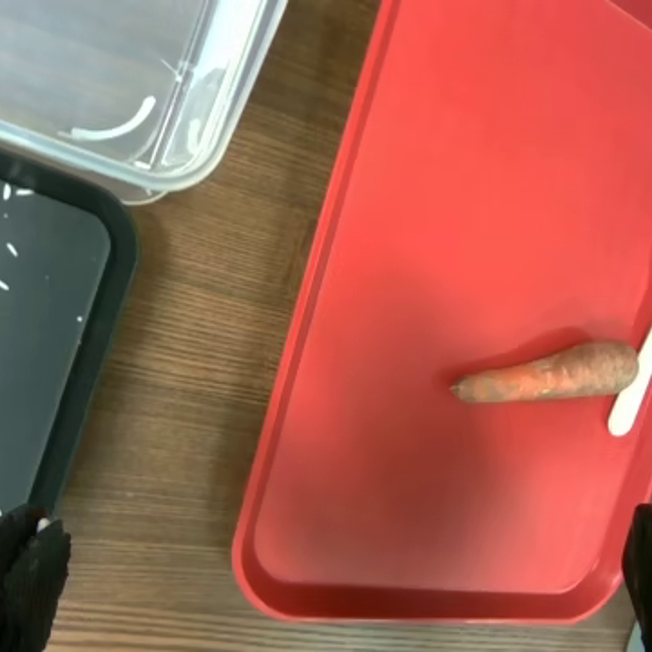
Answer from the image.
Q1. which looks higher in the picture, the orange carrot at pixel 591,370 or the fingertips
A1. The orange carrot at pixel 591,370

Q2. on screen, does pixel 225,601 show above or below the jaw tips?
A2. Below

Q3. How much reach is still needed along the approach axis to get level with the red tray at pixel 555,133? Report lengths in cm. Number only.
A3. 29.6

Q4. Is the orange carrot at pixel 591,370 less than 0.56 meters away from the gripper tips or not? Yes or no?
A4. Yes

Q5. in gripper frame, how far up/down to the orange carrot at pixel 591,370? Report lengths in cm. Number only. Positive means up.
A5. -10.7

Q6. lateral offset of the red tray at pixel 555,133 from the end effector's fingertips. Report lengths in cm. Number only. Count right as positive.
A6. 12.6

